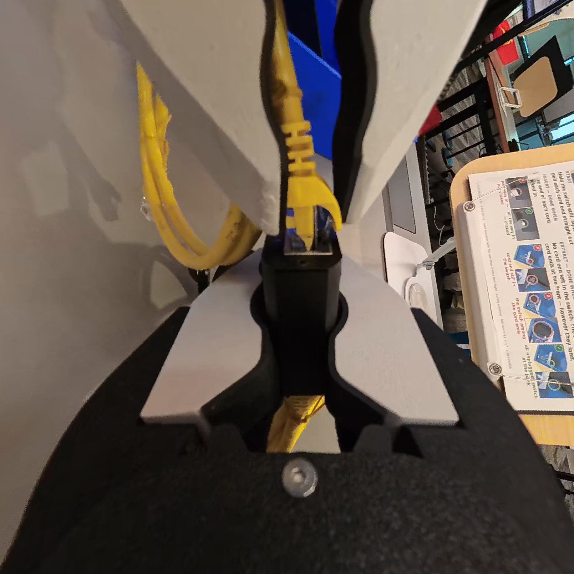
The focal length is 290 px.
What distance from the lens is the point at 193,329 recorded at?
0.282 feet

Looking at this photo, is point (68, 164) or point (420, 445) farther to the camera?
point (68, 164)

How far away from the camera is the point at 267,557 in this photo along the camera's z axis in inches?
1.66

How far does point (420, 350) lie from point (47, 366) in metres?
0.196

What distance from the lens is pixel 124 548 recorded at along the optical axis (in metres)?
0.044

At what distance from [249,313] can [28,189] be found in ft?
0.581

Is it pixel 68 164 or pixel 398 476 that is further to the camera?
pixel 68 164

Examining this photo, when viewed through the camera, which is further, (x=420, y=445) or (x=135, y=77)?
(x=135, y=77)

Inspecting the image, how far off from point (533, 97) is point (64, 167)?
294.8cm

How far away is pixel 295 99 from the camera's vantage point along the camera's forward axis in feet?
0.208

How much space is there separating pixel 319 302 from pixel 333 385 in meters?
0.022

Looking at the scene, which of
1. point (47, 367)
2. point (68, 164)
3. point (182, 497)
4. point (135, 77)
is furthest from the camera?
point (135, 77)

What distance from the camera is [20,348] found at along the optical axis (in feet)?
0.542

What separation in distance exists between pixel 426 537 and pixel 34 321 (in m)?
0.206

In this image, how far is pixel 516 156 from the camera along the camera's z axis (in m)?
0.343

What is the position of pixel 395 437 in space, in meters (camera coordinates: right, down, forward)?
(0.024, 0.033, 0.063)

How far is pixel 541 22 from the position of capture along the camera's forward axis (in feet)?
7.243

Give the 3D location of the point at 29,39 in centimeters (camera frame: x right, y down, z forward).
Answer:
(-16.2, -15.7, 18.8)

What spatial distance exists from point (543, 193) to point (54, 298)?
48.5 centimetres

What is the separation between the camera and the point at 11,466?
0.514 ft

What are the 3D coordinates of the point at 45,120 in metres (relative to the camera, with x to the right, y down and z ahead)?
(-0.151, -0.105, 0.188)

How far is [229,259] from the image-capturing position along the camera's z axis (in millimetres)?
100

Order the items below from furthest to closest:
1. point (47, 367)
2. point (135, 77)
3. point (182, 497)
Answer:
point (135, 77)
point (47, 367)
point (182, 497)
